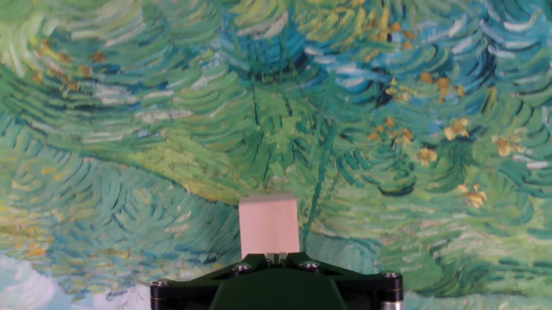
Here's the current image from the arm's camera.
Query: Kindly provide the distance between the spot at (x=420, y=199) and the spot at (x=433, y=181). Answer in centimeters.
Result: 3
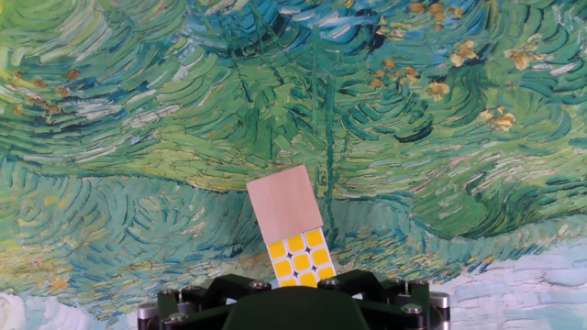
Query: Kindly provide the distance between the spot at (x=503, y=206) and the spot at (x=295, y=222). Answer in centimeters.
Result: 24
